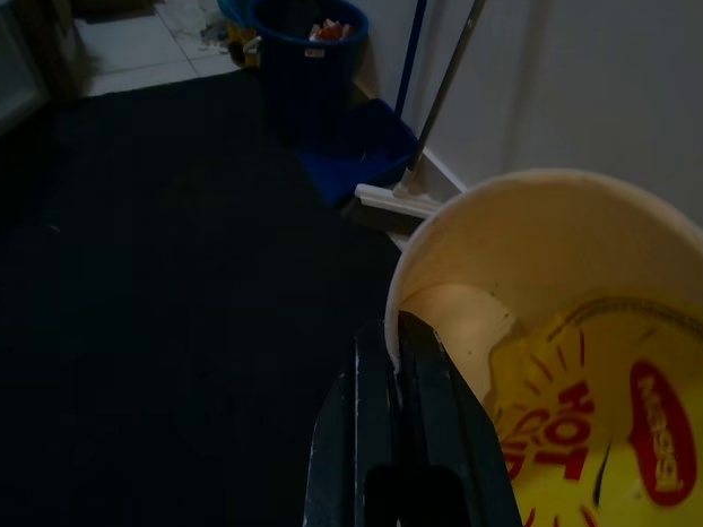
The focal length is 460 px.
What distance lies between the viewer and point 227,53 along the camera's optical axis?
145.3 cm

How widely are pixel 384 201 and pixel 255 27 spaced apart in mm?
490

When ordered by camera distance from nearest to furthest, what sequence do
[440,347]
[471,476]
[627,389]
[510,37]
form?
[471,476], [440,347], [627,389], [510,37]

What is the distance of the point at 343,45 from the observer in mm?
1038

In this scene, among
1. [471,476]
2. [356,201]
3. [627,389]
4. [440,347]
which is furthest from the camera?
[356,201]

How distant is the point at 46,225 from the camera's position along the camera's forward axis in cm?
94.7

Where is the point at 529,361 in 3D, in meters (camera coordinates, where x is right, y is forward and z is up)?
(0.054, 0.139, -0.030)

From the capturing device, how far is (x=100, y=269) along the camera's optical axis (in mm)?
897

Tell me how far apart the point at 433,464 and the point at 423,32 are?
1.049 meters

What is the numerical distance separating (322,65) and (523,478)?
1073 millimetres

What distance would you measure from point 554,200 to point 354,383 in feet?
0.204

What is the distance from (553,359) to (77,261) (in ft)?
3.219

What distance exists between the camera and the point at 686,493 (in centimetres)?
10.0

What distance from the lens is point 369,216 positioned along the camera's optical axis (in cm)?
103.8

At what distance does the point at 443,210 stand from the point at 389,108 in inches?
43.93

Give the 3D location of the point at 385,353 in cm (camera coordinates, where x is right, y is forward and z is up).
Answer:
(0.6, 8.7, -1.7)

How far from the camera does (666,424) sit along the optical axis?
0.105 meters

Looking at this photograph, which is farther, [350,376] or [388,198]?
[388,198]

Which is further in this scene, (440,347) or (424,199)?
(424,199)

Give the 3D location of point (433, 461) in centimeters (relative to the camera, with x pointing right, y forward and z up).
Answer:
(1.2, 6.7, -2.9)

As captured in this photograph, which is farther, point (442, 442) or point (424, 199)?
point (424, 199)

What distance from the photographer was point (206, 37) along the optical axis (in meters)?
1.491

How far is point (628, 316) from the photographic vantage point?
11.2 cm
